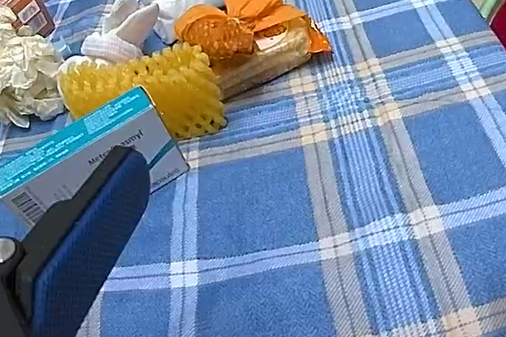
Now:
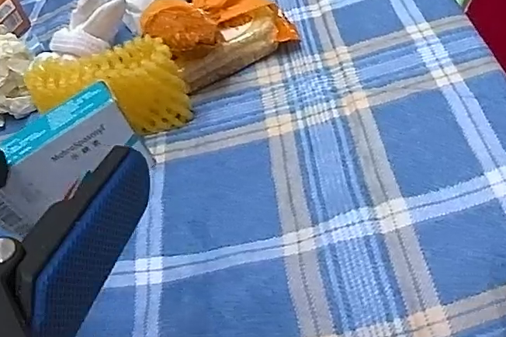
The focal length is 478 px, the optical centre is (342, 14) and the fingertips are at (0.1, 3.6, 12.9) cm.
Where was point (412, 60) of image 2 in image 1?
[442, 74]
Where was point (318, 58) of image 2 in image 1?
[350, 69]
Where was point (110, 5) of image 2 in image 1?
[143, 11]
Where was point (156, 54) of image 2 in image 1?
[195, 62]
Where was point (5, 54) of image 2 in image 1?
[34, 56]
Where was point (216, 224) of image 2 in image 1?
[252, 229]
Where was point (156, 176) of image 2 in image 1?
[190, 181]
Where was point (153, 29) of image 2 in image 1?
[190, 36]
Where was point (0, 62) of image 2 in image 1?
[29, 64]
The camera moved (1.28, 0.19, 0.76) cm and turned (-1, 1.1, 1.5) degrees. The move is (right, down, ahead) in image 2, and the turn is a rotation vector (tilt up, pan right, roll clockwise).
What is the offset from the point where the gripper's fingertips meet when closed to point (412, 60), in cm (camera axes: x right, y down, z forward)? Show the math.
In image 1: (442, 74)
Lens distortion: small
Without the rotation = (442, 74) rotated by (1, -1.1, -1.5) degrees = (434, 63)
Parallax in x = 434 − 412 = 22 px
Pixels from centre = 434 − 342 = 92 px
Depth = (focal length × move right − pixels from centre × move ahead) / parallax = (478 × 1.28 − 92 × 0.76) / 22 = (611.84 − 69.92) / 22 = 541.92 / 22 = 24.6 cm
Right of the camera = (x − centre x) × depth / focal length = (412 − 342) × 24.6 / 478 = 3.6 cm
Down from the camera = (y − centre y) × depth / focal length = (60 − 14) × 24.6 / 478 = 2.4 cm
Offset = (right, down, depth) − fingertips = (3.6, 2.4, 24.6) − (0.1, 3.6, 12.9) = (3.5, -1.2, 11.7) cm
Would closing now pinch that exact spot? no
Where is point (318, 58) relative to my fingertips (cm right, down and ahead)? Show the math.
In image 1: (350, 69)
Lens distortion: small
Without the rotation = (350, 69) rotated by (1, -1.1, -1.5) degrees = (342, 60)
Parallax in x = 342 − 318 = 24 px
Pixels from centre = 342 − 342 = 0 px
Depth = (focal length × move right − pixels from centre × move ahead) / parallax = (478 × 1.28 − 0 × 0.76) / 24 = (611.84 − 0) / 24 = 611.84 / 24 = 25.5 cm
Right of the camera = (x − centre x) × depth / focal length = (318 − 342) × 25.5 / 478 = -1.3 cm
Down from the camera = (y − centre y) × depth / focal length = (58 − 14) × 25.5 / 478 = 2.3 cm
Offset = (right, down, depth) − fingertips = (-1.3, 2.3, 25.5) − (0.1, 3.6, 12.9) = (-1.4, -1.3, 12.6) cm
Would closing now pinch that exact spot? no
